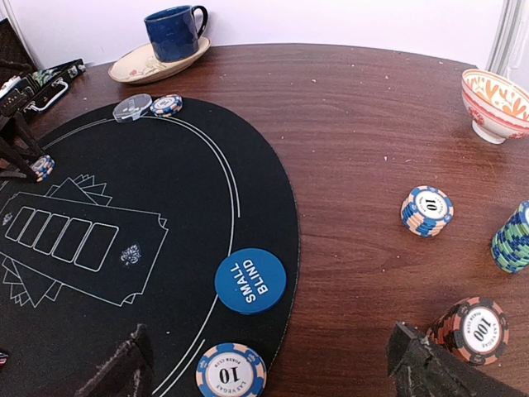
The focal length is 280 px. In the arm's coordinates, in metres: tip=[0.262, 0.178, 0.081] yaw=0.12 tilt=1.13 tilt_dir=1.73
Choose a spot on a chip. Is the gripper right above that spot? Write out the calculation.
Chip: at (230, 370)
Going straight down, the gripper lands at: (284, 367)
Error right in the picture ≈ -0.031 m
Error up in the picture ≈ -0.003 m
Picture right, in the arm's axes = (cos(yaw), sin(yaw)) = (cos(0.12), sin(0.12)) = (0.993, 0.120)
Picture up, in the arm's axes = (-sin(yaw), cos(yaw)) = (-0.120, 0.993)
Move = error right × picture right + error up × picture up = -0.031 × (0.993, 0.120) + (-0.003) × (-0.120, 0.993) = (-0.030, -0.007) m
New position = tip + move = (0.262, 0.178) + (-0.030, -0.007) = (0.232, 0.171) m
Distance to move = √((-0.030)² + (-0.007)²) = 0.031 m
Lined up (within 0.02 m)? 0.031 ≥ 0.02, so no
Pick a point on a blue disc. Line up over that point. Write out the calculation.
Blue disc: at (250, 277)
Going straight down, the gripper lands at: (284, 367)
Error right in the picture ≈ -0.021 m
Error up in the picture ≈ 0.060 m
Picture right, in the arm's axes = (cos(yaw), sin(yaw)) = (cos(0.12), sin(0.12)) = (0.993, 0.120)
Picture up, in the arm's axes = (-sin(yaw), cos(yaw)) = (-0.120, 0.993)
Move = error right × picture right + error up × picture up = -0.021 × (0.993, 0.120) + 0.060 × (-0.120, 0.993) = (-0.028, 0.057) m
New position = tip + move = (0.262, 0.178) + (-0.028, 0.057) = (0.234, 0.235) m
Distance to move = √((-0.028)² + 0.057²) = 0.064 m
Already lined up (within 0.02 m)? 0.064 ≥ 0.02, so no
